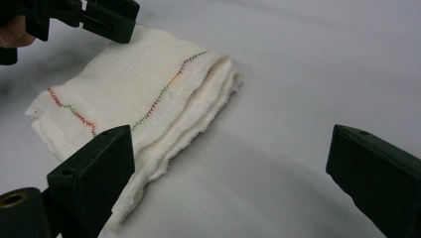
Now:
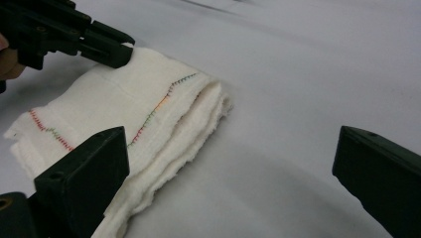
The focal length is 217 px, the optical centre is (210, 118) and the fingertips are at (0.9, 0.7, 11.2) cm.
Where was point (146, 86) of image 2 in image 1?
[159, 65]
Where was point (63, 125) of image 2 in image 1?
[79, 101]
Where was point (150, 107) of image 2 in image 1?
[163, 83]
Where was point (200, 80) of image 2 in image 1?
[210, 57]
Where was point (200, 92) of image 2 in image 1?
[211, 68]
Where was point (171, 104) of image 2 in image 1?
[183, 80]
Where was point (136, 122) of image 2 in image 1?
[150, 97]
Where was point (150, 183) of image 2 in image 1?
[165, 151]
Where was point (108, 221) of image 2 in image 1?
[126, 186]
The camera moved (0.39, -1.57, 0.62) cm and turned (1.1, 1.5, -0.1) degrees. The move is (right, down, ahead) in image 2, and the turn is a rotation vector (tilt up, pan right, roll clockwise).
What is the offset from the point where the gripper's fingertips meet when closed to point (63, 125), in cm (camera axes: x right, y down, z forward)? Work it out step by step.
Same point in image 1: (79, 101)
Lens distortion: small
Without the rotation = (79, 101) rotated by (-1.1, -1.5, 0.1) degrees = (71, 105)
Disparity in y = 105 - 125 = -20 px
Pixels from centre = 105 - 118 = -13 px
Depth = (focal length * move down - pixels from centre * move ahead) / disparity = (217 * (-1.57) - (-13) * 0.62) / (-20) = (-340.69 - (-8.06)) / (-20) = -332.63 / (-20) = 16.6 cm
Right of the camera ≈ -11.4 cm
Down from the camera ≈ 0.5 cm
Offset = (right, down, depth) - fingertips = (-11.4, 0.5, 16.6) - (0.9, 0.7, 11.2) = (-12.3, -0.2, 5.4) cm
Would closing now pinch that exact spot? no
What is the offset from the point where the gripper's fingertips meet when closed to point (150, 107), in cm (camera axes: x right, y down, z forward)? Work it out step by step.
Same point in image 1: (163, 83)
Lens distortion: small
Without the rotation = (163, 83) rotated by (-1.1, -1.5, 0.1) degrees = (157, 87)
Disparity in y = 87 - 107 = -20 px
Pixels from centre = 87 - 118 = -31 px
Depth = (focal length * move down - pixels from centre * move ahead) / disparity = (217 * (-1.57) - (-31) * 0.62) / (-20) = (-340.69 - (-19.22)) / (-20) = -321.47 / (-20) = 16.1 cm
Right of the camera = (x - centre x) * depth / focal length = (150 - 210) * 16.1 / 217 = -4.5 cm
Down from the camera = (y - centre y) * depth / focal length = (107 - 118) * 16.1 / 217 = -0.8 cm
Offset = (right, down, depth) - fingertips = (-4.5, -0.8, 16.1) - (0.9, 0.7, 11.2) = (-5.4, -1.5, 4.9) cm
Would closing now pinch that exact spot? no
